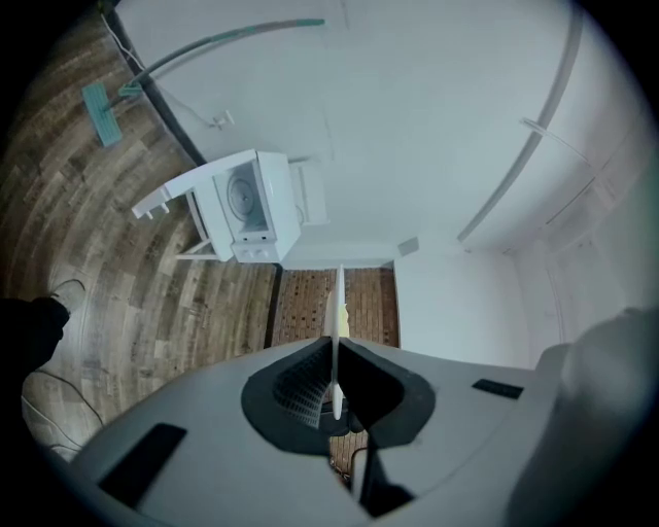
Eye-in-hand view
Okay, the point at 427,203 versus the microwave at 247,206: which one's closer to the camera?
The microwave at 247,206.
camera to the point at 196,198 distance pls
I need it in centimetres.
46.4 centimetres.
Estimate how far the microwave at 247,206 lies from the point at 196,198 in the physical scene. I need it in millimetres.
267 millimetres.
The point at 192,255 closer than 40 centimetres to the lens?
No.
